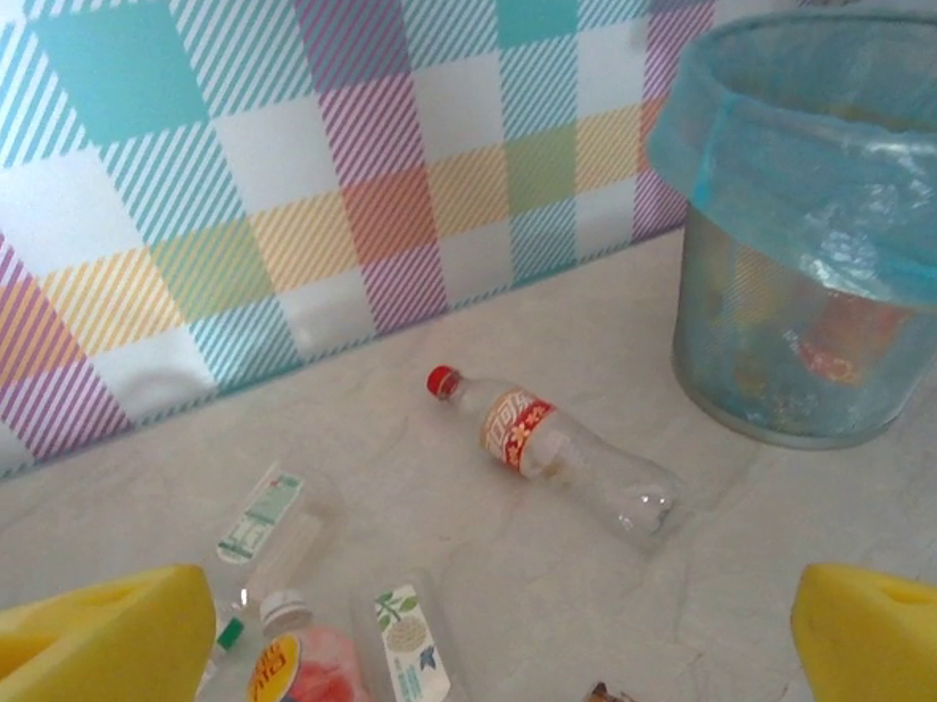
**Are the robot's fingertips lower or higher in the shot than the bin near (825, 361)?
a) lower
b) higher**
a)

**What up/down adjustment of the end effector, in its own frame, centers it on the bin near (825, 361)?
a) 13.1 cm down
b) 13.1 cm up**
a)

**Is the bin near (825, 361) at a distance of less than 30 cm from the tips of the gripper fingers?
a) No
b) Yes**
a)

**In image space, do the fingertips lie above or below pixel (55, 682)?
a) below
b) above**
b)

